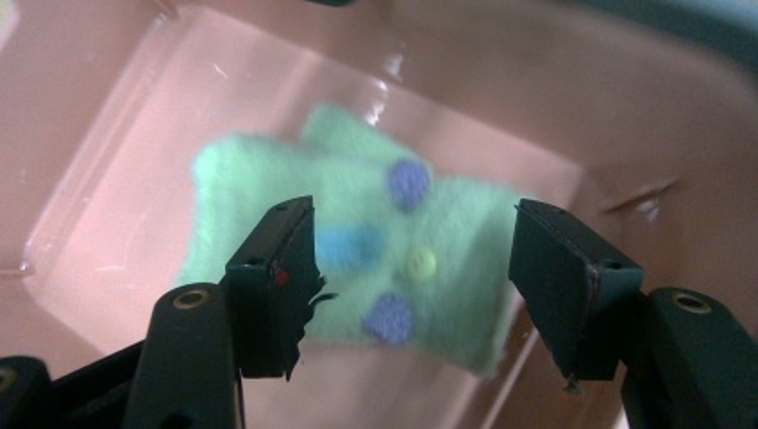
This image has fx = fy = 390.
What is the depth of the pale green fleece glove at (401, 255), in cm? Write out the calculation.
Real span ~ 10.0 cm
Endpoints: (193, 168), (514, 303)
Span in pixels = sqrt((514 - 193)**2 + (303 - 168)**2) = 348 px
Distance = focal length * real span / span in pixels = 390 * 10.0 / 348 = 11.2 cm
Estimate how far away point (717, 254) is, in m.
0.096
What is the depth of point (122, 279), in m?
0.185
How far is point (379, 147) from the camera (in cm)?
12.3
